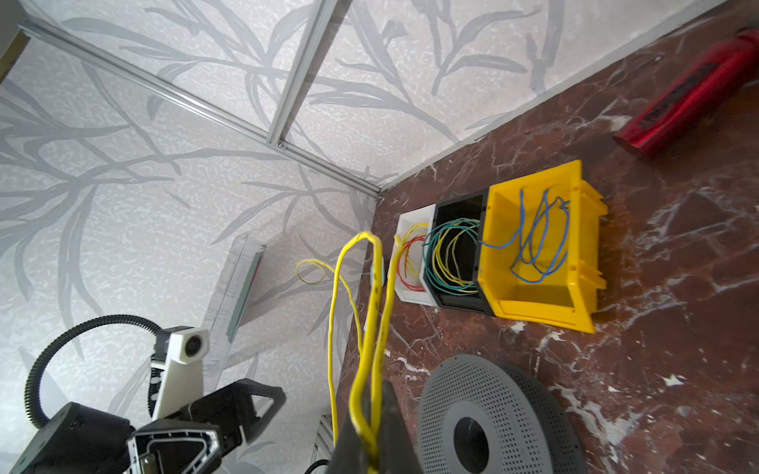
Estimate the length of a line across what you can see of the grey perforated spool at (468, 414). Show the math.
Actual size ≈ 19.2 cm
Opposite edges: (418, 414), (563, 414)
Size in the image = 563 - 418 = 145 px
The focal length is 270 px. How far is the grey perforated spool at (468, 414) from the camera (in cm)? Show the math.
Distance from the camera = focal length · actual size / size in the image = 270 · 19.2 / 145 = 35.8 cm
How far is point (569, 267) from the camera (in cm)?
28.9
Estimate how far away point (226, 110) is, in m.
0.780
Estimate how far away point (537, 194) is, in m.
0.379
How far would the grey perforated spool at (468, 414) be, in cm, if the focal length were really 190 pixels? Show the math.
Distance from the camera = focal length · actual size / size in the image = 190 · 19.2 / 145 = 25.2 cm
